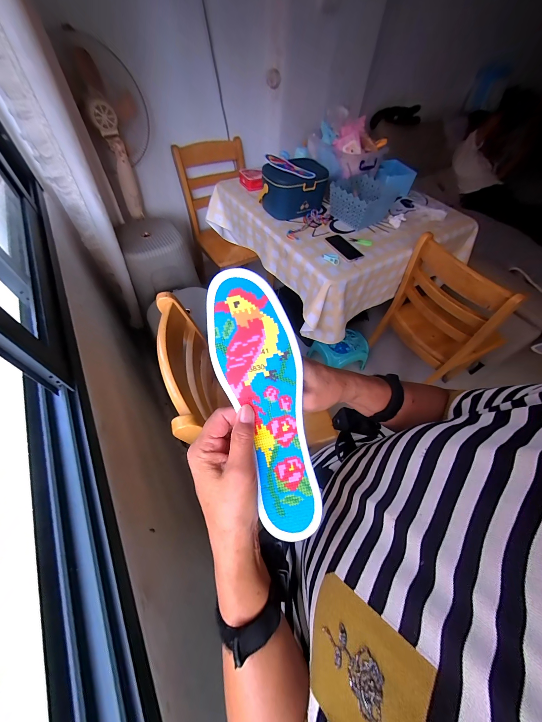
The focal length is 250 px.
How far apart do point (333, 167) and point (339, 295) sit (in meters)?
0.818

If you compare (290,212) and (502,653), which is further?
(290,212)

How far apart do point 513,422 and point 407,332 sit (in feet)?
4.307

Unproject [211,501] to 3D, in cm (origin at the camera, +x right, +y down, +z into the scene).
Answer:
(-4.9, 11.7, 20.8)

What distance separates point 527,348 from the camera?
158.4cm

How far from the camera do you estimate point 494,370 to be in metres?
1.682

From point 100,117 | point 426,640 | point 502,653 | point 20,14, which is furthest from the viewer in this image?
point 100,117

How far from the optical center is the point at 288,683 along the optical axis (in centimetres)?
21.9

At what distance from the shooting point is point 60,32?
0.870m

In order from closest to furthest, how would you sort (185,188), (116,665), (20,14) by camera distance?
1. (116,665)
2. (20,14)
3. (185,188)

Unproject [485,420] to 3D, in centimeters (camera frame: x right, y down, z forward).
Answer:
(20.5, 5.7, 24.1)

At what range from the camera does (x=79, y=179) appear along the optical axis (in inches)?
31.29

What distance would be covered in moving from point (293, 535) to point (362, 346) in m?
1.465

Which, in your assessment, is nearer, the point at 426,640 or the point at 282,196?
the point at 426,640

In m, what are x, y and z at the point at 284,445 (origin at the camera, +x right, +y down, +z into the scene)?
(0.013, 0.082, 0.244)

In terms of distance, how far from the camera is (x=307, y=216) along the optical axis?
1.172 metres

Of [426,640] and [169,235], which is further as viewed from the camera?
[169,235]

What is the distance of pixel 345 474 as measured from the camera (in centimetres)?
30.4

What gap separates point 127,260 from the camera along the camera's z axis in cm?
106.1

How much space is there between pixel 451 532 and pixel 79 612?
42.5 centimetres

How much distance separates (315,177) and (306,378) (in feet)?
3.819

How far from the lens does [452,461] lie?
0.215m

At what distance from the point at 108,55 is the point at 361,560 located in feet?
5.635
